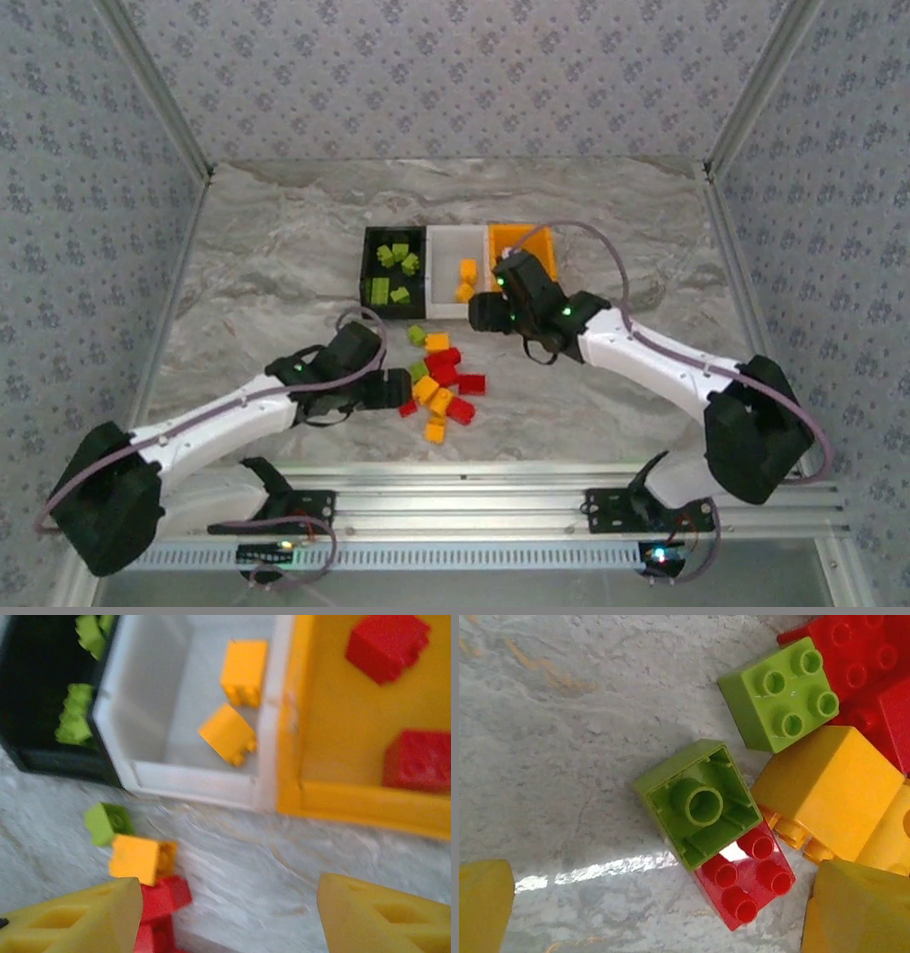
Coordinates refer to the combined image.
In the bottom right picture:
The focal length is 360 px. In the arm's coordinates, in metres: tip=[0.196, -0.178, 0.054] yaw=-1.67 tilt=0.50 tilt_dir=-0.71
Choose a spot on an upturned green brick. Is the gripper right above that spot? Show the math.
Upturned green brick: pixel (701, 801)
Spot straight below the gripper: (629, 835)
Offset right in the picture ≈ 0.022 m
Offset up in the picture ≈ 0.014 m
Picture right, in the arm's axes = (cos(yaw), sin(yaw)) = (cos(-1.67), sin(-1.67)) = (-0.099, -0.995)
Picture up, in the arm's axes = (-sin(yaw), cos(yaw)) = (0.995, -0.099)
Move = offset right · picture right + offset up · picture up = 0.022 · (-0.099, -0.995) + 0.014 · (0.995, -0.099) = (0.012, -0.023) m
Goal = tip + move = (0.196, -0.178) + (0.012, -0.023) = (0.208, -0.201) m
Length of the move = √(0.012² + (-0.023)²) = 0.026 m
Lined up (within 0.02 m)? 0.026 ≥ 0.02, so no
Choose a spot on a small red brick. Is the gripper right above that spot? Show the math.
Small red brick: pixel (745, 877)
Spot straight below the gripper: (629, 835)
Offset right in the picture ≈ 0.039 m
Offset up in the picture ≈ -0.014 m
Picture right, in the arm's axes = (cos(yaw), sin(yaw)) = (cos(-1.67), sin(-1.67)) = (-0.099, -0.995)
Picture up, in the arm's axes = (-sin(yaw), cos(yaw)) = (0.995, -0.099)
Move = offset right · picture right + offset up · picture up = 0.039 · (-0.099, -0.995) + (-0.014) · (0.995, -0.099) = (-0.018, -0.037) m
Goal = tip + move = (0.196, -0.178) + (-0.018, -0.037) = (0.178, -0.215) m
Length of the move = √((-0.018)² + (-0.037)²) = 0.041 m
Lined up (within 0.02 m)? 0.041 ≥ 0.02, so no
